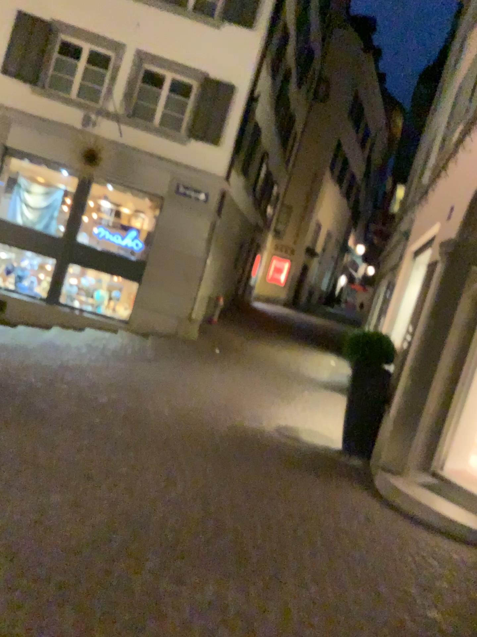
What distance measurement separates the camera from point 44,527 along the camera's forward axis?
8.72ft

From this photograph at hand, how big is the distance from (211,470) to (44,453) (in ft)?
4.20

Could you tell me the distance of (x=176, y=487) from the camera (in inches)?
145

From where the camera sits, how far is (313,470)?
16.3ft

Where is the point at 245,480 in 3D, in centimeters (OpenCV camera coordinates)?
(7, 133, 422)

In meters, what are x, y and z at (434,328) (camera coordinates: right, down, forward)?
(1.81, 0.15, 4.91)

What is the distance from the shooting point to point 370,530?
3.80 metres

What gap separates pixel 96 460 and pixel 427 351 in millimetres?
3087

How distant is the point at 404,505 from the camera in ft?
14.8

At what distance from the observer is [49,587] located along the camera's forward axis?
2.15 metres

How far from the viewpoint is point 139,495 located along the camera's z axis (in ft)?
11.1

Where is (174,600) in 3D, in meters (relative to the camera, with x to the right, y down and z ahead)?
(-0.28, 1.24, 2.30)

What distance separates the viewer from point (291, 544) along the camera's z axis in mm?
3189

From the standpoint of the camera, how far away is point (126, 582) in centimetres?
234

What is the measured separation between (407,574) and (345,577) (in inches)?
19.6
